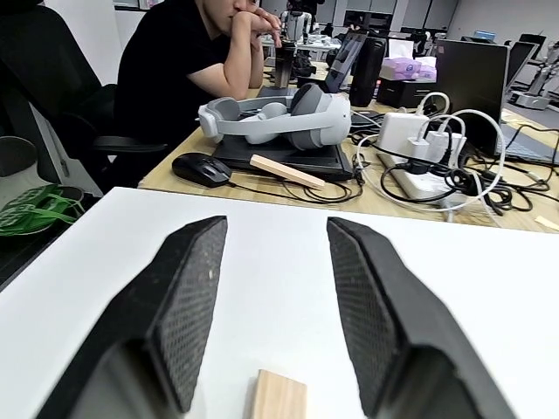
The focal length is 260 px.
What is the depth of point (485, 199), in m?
0.423
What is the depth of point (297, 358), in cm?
21.3
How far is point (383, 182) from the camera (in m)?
0.470
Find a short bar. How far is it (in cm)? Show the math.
Location: (279, 398)
Endpoints: (254, 394), (307, 394)
Size in pixels = 307 − 254 = 53 px
Physical size ≈ 3.9 cm
Depth = focal length × physical size / size in pixels = 260 × 3.9 / 53 = 19.1 cm
